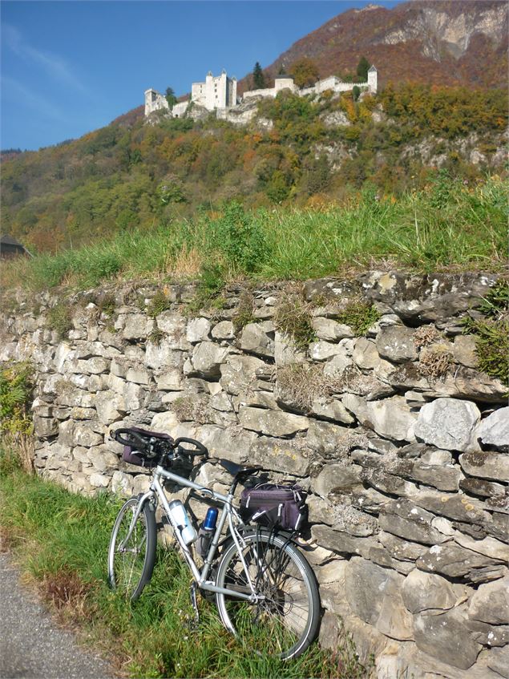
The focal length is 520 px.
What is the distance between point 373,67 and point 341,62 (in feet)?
45.6

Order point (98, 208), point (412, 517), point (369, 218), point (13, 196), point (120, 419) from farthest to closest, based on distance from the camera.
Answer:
point (13, 196)
point (98, 208)
point (120, 419)
point (369, 218)
point (412, 517)

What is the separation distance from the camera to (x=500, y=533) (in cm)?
237

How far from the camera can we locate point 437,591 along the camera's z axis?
2531 millimetres

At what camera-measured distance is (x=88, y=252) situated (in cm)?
658

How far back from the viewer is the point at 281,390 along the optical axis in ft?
11.2

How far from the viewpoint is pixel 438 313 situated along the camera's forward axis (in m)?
2.77

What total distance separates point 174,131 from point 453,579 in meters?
60.0

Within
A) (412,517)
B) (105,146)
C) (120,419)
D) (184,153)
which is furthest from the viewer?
(105,146)

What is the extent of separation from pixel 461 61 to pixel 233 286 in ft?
202

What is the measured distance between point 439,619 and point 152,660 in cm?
158

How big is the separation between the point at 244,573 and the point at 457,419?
1692mm

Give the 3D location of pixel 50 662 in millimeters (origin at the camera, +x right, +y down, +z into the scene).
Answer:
(-1219, 1926, 3082)

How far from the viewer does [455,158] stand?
2845 centimetres

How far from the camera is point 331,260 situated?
359cm

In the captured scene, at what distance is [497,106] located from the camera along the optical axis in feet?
109

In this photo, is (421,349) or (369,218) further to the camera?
(369,218)

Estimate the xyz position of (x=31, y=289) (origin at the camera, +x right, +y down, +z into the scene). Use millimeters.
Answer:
(-2934, -654, 6805)

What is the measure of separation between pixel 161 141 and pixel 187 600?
166ft

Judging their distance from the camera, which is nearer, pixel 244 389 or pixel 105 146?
pixel 244 389

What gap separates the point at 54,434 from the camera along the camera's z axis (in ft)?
19.0

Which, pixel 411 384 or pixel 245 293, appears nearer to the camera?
pixel 411 384

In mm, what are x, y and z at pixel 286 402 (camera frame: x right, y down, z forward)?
(210, 409, 3385)
